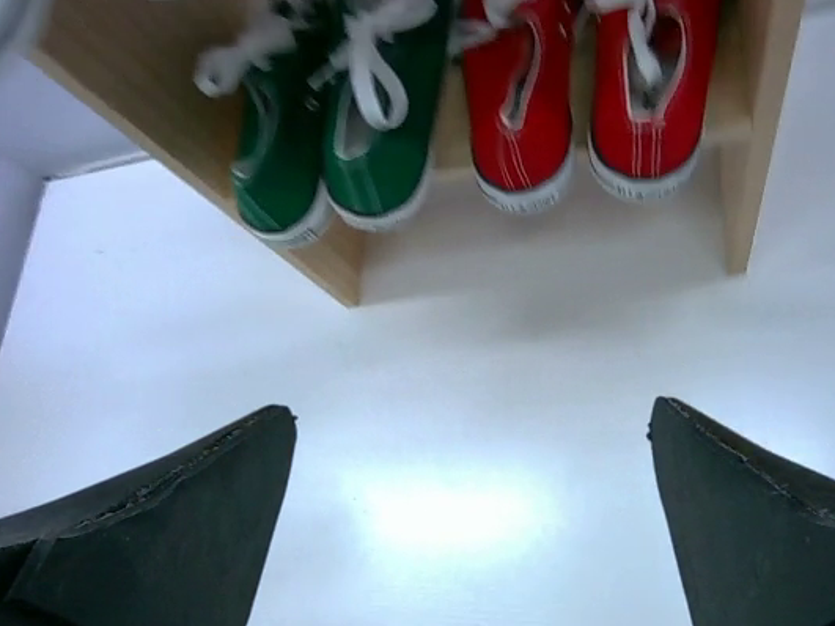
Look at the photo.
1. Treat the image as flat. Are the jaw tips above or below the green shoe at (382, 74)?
Below
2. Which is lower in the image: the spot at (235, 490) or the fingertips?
The spot at (235, 490)
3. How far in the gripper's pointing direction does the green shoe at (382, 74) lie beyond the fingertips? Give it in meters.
~0.248 meters
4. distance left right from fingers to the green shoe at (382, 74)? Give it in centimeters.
Left: 5.4 centimeters
